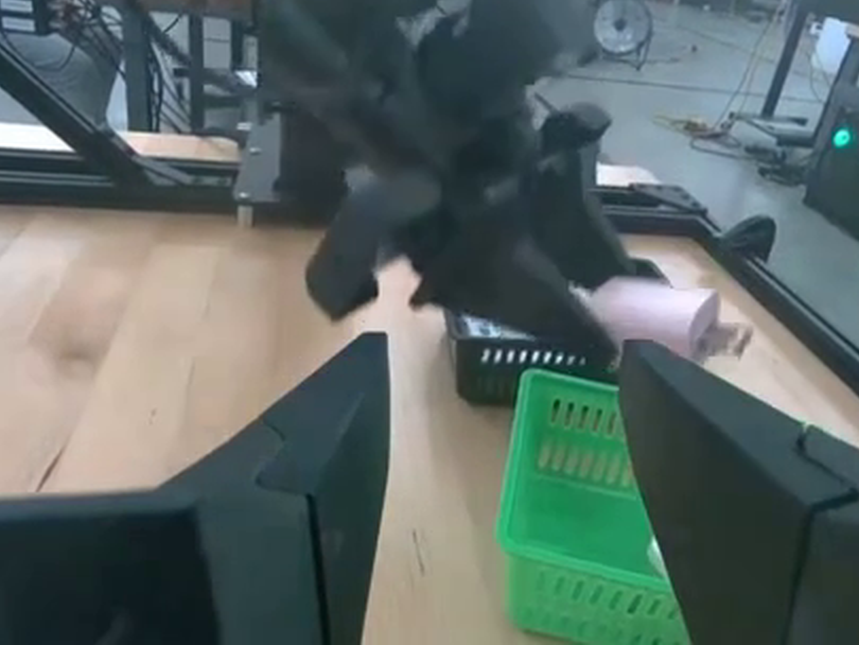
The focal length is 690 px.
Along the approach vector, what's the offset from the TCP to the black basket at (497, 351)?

about 23.6 cm

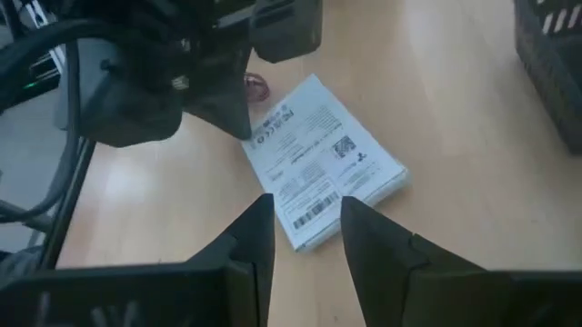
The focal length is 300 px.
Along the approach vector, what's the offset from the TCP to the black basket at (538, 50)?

about 7.5 cm

